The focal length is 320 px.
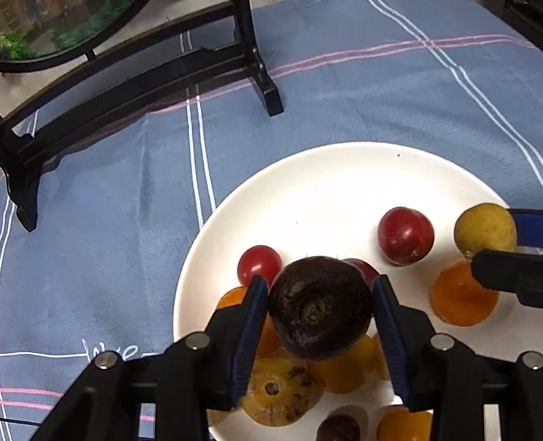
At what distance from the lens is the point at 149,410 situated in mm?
189

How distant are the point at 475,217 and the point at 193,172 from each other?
0.252 meters

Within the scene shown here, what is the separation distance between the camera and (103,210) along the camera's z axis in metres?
0.291

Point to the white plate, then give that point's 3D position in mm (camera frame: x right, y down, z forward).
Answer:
(329, 184), at (45, -28, 241)

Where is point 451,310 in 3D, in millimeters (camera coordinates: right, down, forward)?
(109, 58, 166)

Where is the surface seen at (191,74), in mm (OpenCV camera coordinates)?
(-96, -164, 326)

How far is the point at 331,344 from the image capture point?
11.0cm

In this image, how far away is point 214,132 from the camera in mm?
324

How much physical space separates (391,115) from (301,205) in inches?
5.51

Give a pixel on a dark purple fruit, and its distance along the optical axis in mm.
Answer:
[321, 310], 112 mm

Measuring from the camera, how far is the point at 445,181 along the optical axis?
0.705ft

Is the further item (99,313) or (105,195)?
(105,195)

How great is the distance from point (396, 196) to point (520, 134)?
0.170 meters

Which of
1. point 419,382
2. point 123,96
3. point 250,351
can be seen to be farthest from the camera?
point 123,96

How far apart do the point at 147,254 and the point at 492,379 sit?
0.255 m

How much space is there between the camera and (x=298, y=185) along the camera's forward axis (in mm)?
241

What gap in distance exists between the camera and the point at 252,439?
16.0cm

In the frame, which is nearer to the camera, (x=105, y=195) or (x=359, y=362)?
(x=359, y=362)

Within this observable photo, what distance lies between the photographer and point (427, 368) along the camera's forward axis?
68 millimetres
